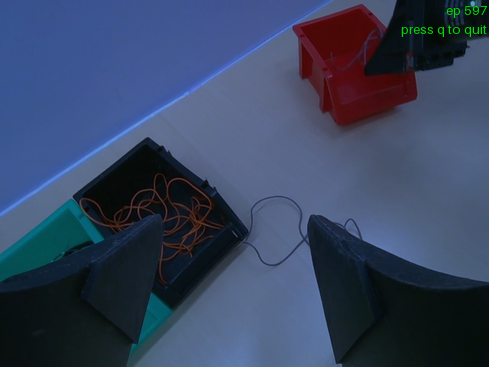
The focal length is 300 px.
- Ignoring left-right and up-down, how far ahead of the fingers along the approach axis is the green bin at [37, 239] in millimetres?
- 91 mm
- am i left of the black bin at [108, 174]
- No
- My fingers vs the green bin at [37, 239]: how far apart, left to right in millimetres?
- 239 mm left
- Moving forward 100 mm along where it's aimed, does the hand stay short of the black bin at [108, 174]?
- Yes
